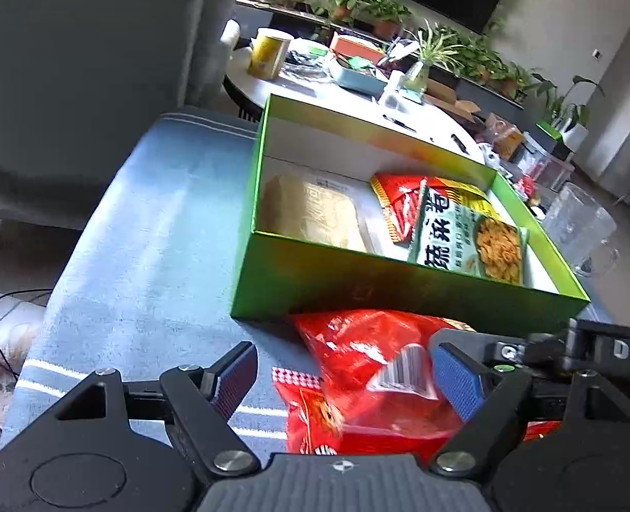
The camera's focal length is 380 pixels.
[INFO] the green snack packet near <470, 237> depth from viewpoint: 29.2cm
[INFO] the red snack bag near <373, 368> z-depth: 15.8cm
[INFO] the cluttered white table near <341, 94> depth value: 93.6cm
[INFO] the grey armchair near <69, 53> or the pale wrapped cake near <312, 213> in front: the pale wrapped cake
